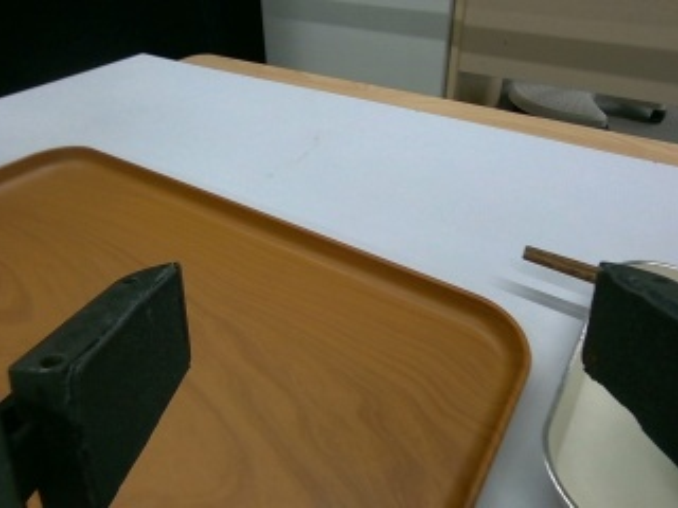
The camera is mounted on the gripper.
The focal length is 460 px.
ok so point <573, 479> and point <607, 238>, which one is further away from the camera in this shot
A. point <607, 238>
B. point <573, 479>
A. point <607, 238>
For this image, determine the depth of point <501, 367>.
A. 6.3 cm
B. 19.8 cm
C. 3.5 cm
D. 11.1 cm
B. 19.8 cm
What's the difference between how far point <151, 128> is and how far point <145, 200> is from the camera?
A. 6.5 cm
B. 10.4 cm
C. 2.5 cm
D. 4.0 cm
B. 10.4 cm
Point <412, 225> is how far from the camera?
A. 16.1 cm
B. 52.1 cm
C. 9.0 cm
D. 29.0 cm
D. 29.0 cm
